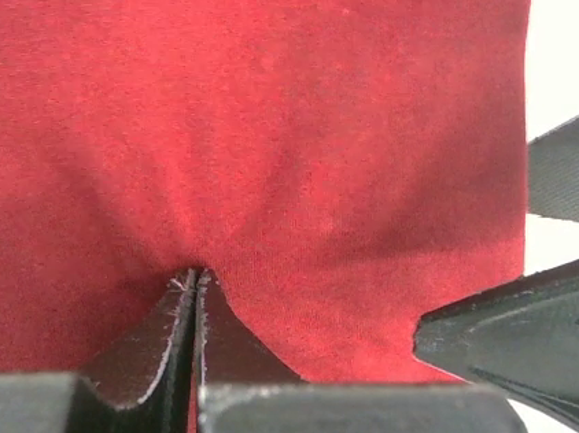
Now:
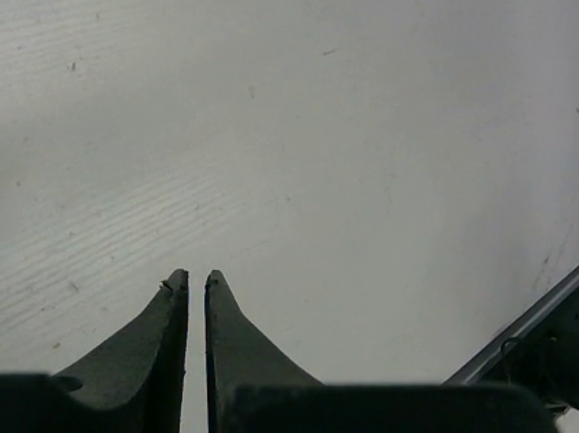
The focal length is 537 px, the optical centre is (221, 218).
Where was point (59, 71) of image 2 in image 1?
hidden
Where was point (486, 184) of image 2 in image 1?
out of view
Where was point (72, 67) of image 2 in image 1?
hidden
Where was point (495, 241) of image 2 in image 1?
out of view
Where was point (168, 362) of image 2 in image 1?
on the gripper
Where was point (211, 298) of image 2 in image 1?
on the gripper
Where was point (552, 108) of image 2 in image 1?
out of view
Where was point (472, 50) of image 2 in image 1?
out of view
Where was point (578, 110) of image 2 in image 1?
out of view
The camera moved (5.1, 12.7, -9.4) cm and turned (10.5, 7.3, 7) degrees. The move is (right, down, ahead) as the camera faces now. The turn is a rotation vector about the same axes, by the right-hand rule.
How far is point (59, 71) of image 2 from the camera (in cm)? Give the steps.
Same point in image 1: hidden, so can't triangulate
Estimated depth: about 24.6 cm
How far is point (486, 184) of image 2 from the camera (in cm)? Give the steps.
Same point in image 1: out of view, so can't triangulate
Estimated depth: about 42.3 cm
